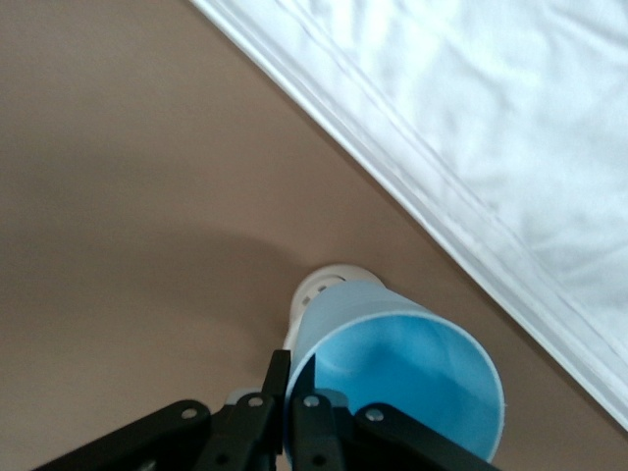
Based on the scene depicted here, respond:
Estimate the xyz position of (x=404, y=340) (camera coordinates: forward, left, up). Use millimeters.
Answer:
(204, -47, -54)

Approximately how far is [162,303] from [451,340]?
250 millimetres

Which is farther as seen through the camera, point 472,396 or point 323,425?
point 472,396

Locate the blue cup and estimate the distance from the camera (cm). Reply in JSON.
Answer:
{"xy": [402, 369], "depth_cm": 19.7}

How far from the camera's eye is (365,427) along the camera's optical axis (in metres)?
0.11

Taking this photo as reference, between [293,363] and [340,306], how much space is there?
30mm

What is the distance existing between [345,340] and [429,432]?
0.11 meters

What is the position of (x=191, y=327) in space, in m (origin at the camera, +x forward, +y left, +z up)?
(0.330, 0.109, -0.076)

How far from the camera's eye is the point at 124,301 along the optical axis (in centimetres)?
32.7

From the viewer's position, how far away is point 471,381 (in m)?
0.16

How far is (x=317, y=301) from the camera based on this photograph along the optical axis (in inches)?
7.33

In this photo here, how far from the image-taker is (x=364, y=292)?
0.559ft

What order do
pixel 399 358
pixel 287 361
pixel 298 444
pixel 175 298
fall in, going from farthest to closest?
pixel 175 298 > pixel 399 358 > pixel 287 361 > pixel 298 444

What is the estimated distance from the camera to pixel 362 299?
157mm

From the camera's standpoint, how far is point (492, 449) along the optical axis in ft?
0.46

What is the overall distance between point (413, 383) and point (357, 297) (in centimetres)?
6.2

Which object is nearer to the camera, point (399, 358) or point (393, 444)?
point (393, 444)

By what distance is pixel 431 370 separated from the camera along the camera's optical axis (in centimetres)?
18.4
